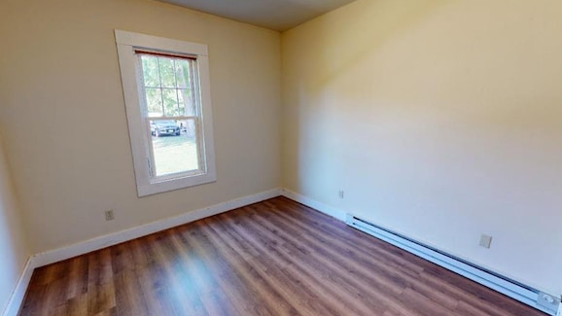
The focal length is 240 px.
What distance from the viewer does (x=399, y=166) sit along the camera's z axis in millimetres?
2448

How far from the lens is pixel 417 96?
2.22 metres

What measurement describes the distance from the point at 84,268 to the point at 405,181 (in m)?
3.11

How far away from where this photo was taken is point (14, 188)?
2.04 meters

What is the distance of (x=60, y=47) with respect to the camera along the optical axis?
210 cm

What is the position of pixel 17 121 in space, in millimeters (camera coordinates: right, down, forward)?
(-2179, -306, 2009)

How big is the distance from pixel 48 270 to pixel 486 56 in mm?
4011

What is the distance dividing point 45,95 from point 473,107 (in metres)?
3.53

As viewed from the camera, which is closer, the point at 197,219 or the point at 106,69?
the point at 106,69

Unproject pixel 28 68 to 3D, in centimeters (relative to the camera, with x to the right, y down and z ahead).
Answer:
(-208, -74, 200)

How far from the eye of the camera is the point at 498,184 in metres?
1.85

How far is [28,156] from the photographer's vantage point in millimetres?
2078

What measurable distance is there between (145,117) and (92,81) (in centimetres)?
54

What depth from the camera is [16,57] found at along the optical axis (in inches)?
76.8

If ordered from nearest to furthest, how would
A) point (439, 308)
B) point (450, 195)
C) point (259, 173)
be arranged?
point (439, 308) < point (450, 195) < point (259, 173)

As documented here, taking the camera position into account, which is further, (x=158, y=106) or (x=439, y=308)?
(x=158, y=106)

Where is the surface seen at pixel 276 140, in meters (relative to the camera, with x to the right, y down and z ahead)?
(-0.07, -0.27, 3.81)

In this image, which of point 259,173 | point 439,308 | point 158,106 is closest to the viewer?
point 439,308

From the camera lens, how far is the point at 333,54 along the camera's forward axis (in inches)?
114

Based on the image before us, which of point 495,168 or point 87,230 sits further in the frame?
point 87,230

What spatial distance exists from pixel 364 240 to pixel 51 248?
10.0 ft

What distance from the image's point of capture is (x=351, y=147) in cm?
286

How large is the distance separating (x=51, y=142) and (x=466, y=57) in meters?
3.55
